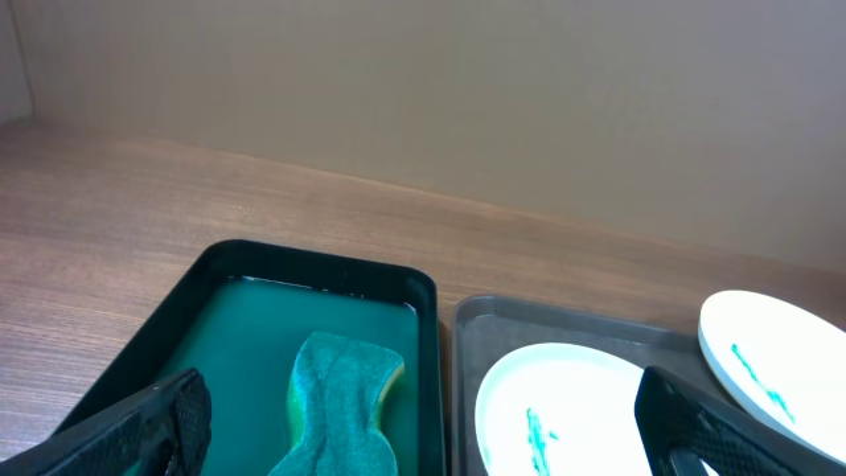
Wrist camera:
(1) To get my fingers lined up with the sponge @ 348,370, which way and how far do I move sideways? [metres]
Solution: left by 0.047
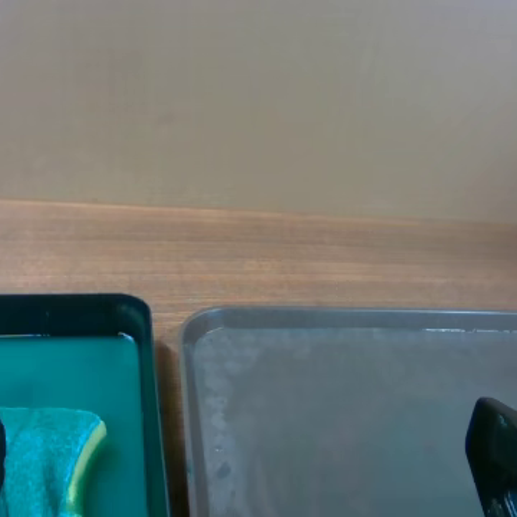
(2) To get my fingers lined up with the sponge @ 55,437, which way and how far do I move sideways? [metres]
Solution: left by 0.097
